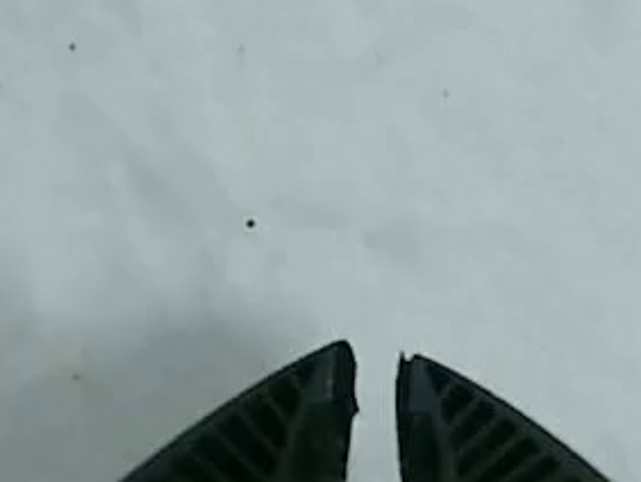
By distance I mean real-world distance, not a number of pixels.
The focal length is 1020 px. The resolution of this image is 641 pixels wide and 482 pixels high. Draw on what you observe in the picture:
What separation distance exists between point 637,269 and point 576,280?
0.033 feet

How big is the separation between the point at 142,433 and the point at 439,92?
0.070 m

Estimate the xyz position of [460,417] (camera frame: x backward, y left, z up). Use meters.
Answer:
(-0.119, -0.016, -0.021)

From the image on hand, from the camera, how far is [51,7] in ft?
0.533

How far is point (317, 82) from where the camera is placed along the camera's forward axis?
161 millimetres

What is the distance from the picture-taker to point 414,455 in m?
0.122

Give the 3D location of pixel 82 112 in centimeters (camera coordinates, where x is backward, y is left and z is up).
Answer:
(-16.2, 3.6, 2.0)

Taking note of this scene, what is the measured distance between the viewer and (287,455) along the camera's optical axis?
11.4 centimetres

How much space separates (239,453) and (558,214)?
71 millimetres

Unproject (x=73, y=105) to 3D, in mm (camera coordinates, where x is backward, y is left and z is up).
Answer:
(-162, 38, 21)

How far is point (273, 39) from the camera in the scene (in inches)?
6.35

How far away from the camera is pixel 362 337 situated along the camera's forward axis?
16.0 centimetres

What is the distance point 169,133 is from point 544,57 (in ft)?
0.197

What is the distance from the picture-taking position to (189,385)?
0.161 m

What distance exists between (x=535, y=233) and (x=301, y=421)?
0.190 ft

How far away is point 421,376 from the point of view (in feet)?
0.425

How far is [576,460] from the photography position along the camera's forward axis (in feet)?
0.355

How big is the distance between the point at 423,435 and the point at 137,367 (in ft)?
0.186
